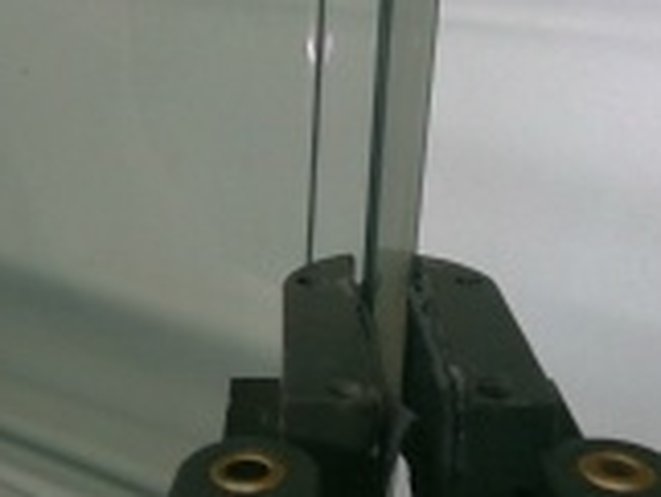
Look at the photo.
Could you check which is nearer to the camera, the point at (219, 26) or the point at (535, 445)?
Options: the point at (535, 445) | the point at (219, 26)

the point at (535, 445)

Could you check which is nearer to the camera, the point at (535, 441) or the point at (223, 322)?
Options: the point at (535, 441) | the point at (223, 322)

the point at (535, 441)

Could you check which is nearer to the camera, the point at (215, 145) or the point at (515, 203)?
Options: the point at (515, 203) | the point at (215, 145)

the point at (215, 145)

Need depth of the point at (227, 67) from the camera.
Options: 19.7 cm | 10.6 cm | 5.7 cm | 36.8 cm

10.6 cm

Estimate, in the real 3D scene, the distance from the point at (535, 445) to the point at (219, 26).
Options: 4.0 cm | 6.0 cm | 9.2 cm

6.0 cm

